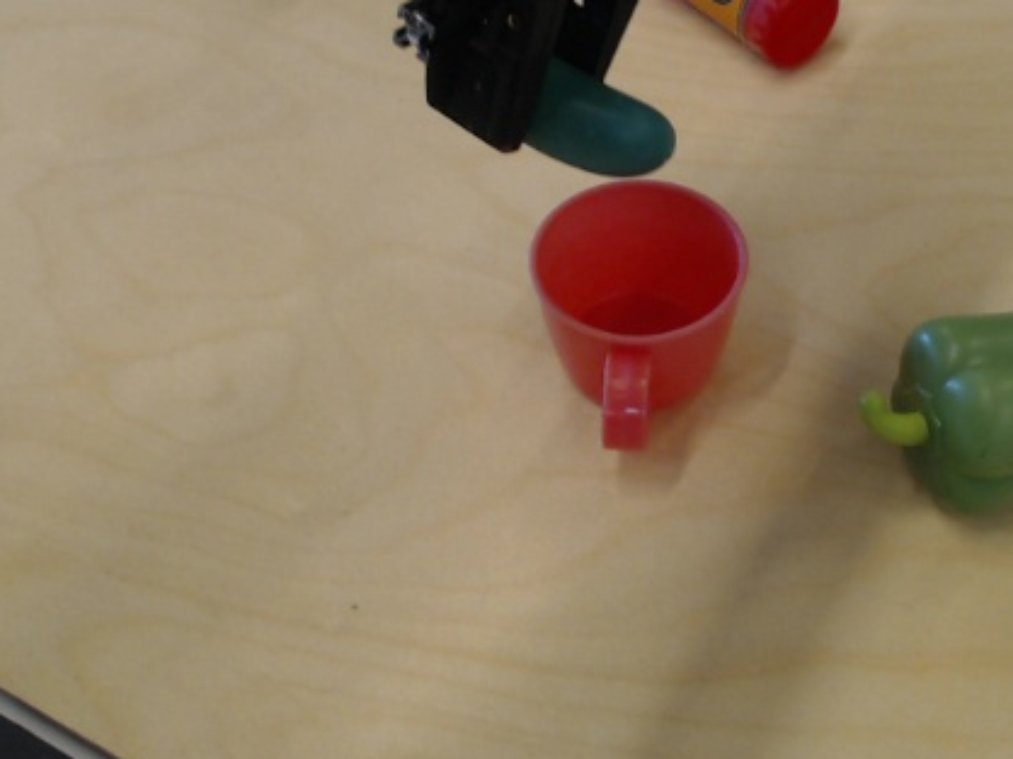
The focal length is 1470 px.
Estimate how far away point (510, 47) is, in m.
0.333
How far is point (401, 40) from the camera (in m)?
0.322
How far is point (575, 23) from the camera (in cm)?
38.0
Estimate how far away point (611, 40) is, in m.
0.375
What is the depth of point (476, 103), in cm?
36.0
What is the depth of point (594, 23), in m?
0.376
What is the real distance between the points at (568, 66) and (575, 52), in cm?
0.5
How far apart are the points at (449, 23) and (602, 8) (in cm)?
6.5
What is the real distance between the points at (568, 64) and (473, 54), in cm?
4.1
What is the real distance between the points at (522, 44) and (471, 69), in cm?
2.7
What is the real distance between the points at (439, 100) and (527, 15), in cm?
4.6
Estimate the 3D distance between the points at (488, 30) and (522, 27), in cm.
1.0
